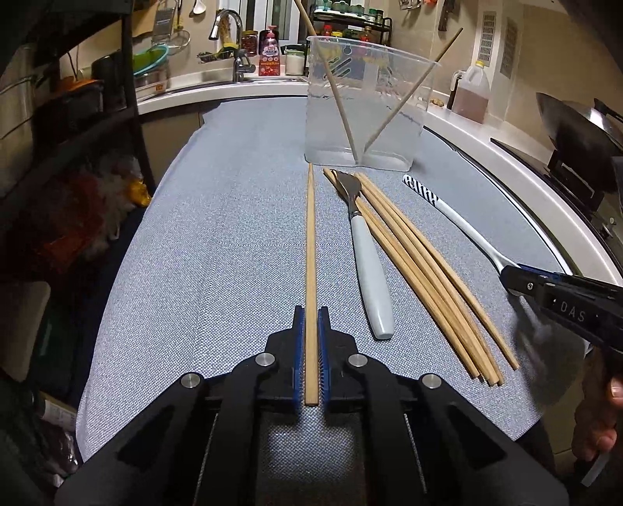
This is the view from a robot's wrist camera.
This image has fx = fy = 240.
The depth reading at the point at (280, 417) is 9 centimetres.
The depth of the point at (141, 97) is 71 centimetres.
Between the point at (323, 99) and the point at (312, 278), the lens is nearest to the point at (312, 278).
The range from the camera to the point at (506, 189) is 28 centimetres.
